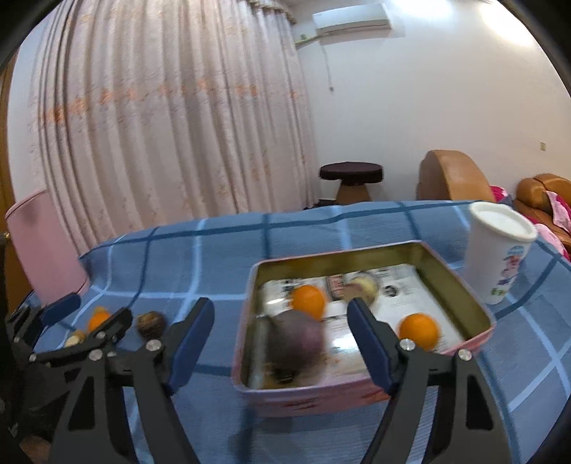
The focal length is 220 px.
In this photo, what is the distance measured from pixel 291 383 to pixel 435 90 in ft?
8.250

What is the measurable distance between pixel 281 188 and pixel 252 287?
1866mm

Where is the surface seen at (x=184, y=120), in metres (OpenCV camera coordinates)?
(-0.549, -0.718, 1.036)

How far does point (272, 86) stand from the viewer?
5.292 feet

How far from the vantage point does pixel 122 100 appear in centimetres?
71.0

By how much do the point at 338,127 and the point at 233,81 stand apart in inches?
52.47

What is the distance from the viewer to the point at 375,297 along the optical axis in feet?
0.624

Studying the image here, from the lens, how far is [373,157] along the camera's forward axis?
6.860 feet

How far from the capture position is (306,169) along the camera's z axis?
2.237 meters

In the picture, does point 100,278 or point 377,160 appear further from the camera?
point 377,160

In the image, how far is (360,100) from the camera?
1829mm

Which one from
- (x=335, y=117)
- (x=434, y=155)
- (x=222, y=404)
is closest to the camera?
(x=222, y=404)

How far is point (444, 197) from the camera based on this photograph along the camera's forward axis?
2.907 ft

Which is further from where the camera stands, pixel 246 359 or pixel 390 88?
pixel 390 88

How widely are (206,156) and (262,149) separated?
0.595 m

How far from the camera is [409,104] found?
156.3cm

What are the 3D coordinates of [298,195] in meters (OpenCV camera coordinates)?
(0.207, -0.511, 2.232)
